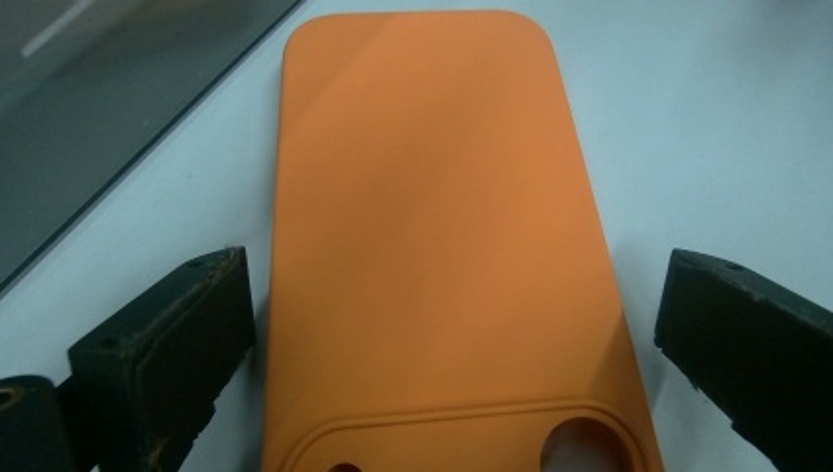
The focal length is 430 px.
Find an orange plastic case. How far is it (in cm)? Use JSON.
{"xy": [448, 339], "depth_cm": 8.7}
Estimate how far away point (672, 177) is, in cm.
11.6
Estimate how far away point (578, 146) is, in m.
0.107
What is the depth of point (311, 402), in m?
0.081
